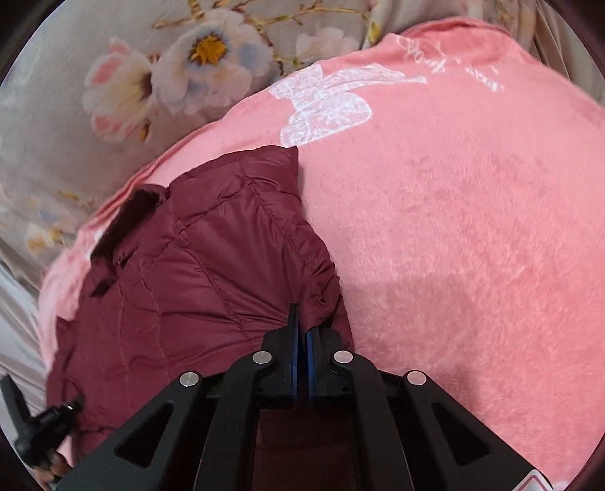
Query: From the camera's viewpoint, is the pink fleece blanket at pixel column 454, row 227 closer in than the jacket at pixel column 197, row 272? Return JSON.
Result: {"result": true}
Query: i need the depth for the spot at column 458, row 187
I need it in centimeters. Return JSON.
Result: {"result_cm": 12.7}
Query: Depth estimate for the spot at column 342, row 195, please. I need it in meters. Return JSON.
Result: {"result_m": 0.167}
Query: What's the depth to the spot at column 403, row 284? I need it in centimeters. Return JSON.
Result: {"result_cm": 11.5}
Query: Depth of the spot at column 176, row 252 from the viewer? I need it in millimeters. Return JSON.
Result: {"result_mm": 157}
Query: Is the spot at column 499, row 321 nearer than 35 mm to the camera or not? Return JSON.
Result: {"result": false}
